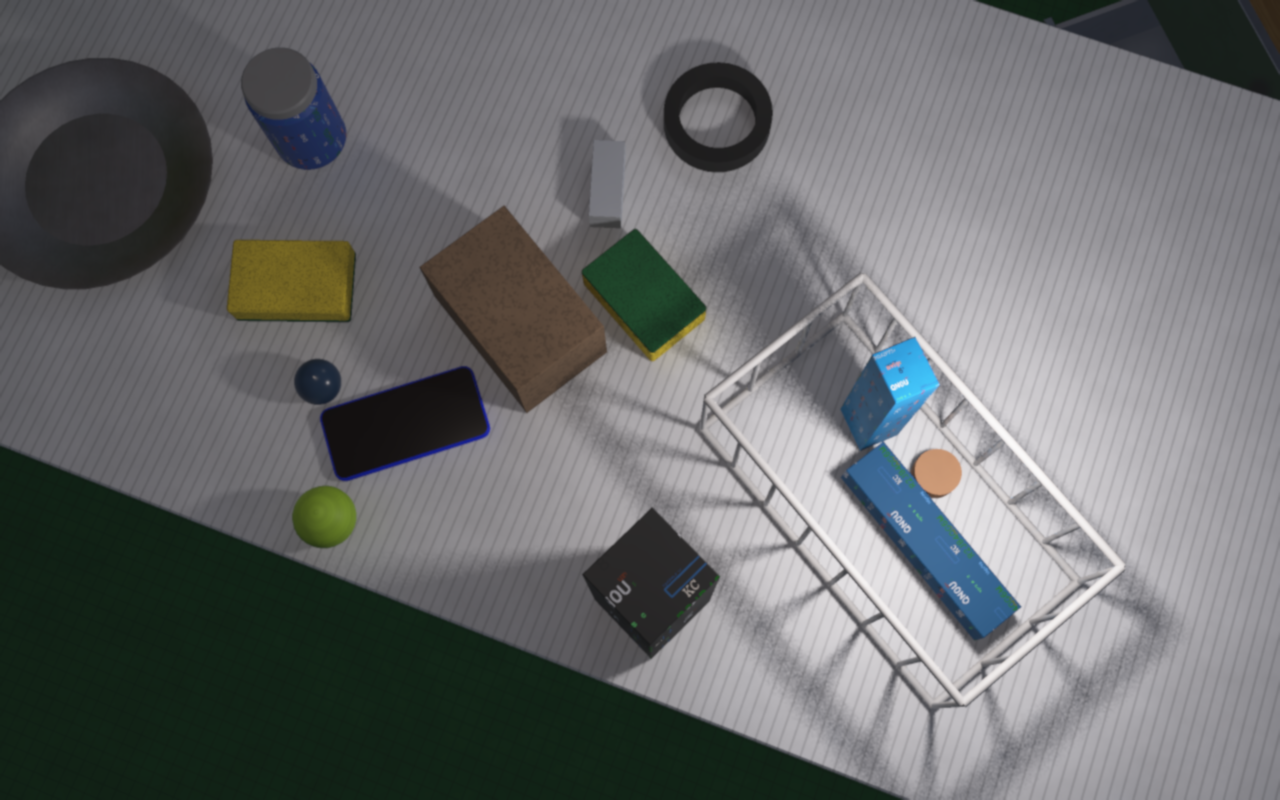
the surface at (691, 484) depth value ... 4.0 ft
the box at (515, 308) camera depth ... 3.8 ft
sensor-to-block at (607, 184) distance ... 4.1 ft
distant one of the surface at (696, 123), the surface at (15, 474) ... the surface at (15, 474)
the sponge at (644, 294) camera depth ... 4.0 ft
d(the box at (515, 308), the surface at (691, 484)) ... 0.8 ft
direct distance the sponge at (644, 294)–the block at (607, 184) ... 0.4 ft
